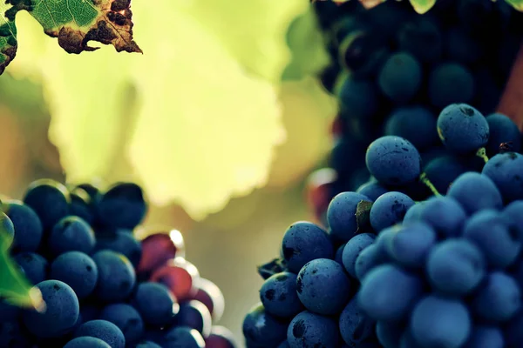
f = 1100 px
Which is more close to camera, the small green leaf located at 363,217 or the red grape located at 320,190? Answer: the small green leaf
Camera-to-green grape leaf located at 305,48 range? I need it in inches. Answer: 15.3 in
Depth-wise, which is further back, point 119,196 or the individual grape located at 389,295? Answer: point 119,196
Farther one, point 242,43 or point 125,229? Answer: point 242,43
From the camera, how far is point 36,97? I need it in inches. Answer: 17.0 in
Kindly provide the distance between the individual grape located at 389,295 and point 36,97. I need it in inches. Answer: 9.6 in
